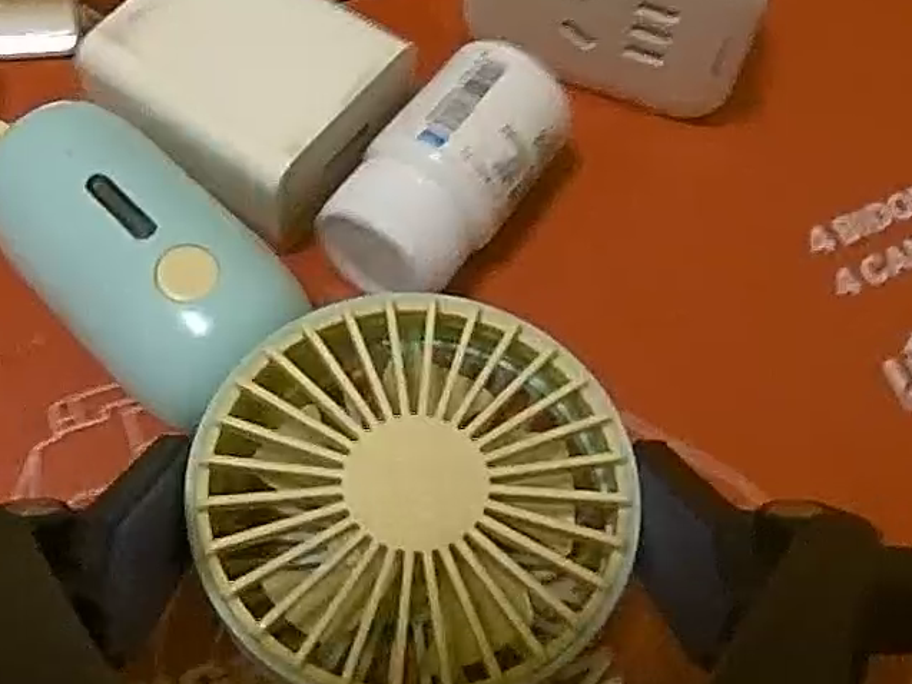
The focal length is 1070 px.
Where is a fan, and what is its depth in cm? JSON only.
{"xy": [410, 490], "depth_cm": 13.2}
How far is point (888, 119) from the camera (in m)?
0.230
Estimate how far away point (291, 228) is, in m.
0.192
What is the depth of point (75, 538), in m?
0.105
